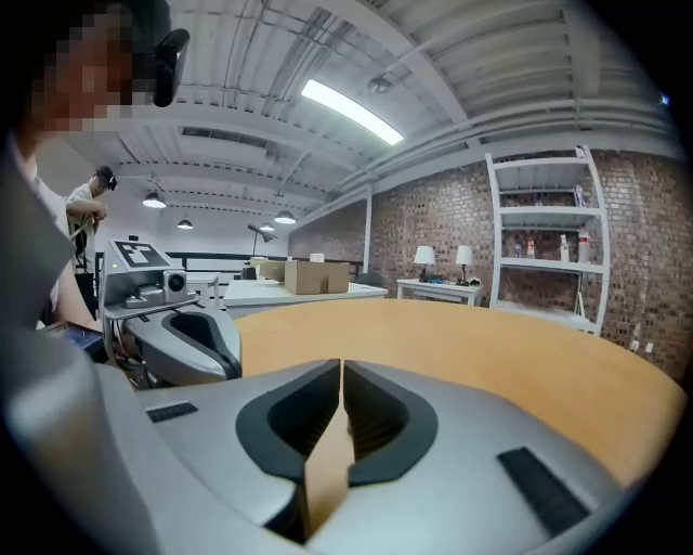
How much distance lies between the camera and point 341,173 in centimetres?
314.5

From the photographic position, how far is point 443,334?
0.328 metres

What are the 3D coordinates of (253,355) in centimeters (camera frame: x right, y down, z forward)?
(-14.0, 12.3, 21.9)

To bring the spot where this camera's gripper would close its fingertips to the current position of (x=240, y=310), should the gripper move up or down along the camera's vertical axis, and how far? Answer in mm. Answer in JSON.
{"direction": "down", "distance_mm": 61}

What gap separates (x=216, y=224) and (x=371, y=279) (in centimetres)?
489.5

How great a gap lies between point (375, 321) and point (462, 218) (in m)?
2.095

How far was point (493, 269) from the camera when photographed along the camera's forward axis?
4.845 feet

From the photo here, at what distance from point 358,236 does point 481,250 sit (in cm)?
223.2

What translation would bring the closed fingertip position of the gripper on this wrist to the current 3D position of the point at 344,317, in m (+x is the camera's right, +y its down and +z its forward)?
(0.008, 0.060, 0.332)

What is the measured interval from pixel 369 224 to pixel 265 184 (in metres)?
2.551

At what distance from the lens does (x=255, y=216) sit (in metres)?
4.656

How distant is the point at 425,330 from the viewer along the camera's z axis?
1.179ft

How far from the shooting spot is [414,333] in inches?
13.45

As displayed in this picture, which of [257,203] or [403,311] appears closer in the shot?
[403,311]

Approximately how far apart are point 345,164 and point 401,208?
1.195 metres

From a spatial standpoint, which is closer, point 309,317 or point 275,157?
point 309,317

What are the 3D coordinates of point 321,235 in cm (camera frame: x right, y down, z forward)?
(-66.9, -114.5, 455.3)

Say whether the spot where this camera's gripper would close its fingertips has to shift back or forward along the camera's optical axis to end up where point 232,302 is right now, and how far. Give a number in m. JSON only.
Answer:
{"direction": "forward", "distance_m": 0.347}

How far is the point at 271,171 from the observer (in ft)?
10.014

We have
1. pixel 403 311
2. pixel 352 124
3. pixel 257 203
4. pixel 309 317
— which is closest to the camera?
pixel 309 317

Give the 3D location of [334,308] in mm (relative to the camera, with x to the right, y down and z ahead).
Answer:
(-34, 105, 518)

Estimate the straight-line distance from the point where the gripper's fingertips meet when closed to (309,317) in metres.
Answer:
0.327

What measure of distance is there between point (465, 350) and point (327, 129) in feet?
8.972

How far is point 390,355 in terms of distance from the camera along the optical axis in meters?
0.252

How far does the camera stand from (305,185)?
372.4 cm

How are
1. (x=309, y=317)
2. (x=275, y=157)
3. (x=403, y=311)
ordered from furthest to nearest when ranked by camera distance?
(x=275, y=157), (x=403, y=311), (x=309, y=317)

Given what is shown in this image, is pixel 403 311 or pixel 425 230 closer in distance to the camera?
pixel 403 311
